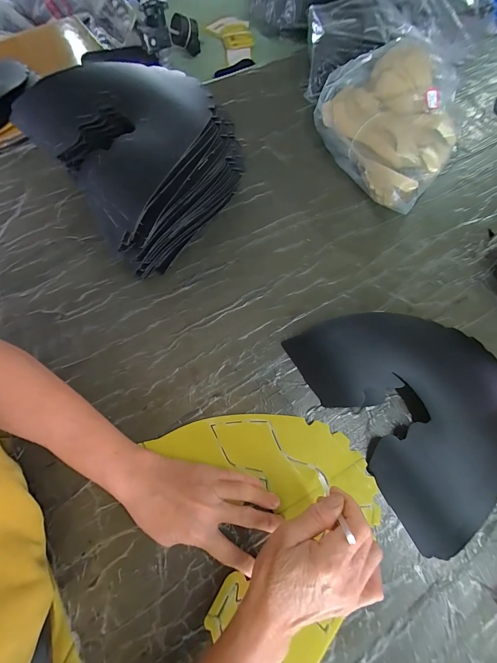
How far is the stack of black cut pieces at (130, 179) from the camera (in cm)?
42.1
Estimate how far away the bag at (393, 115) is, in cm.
48.3
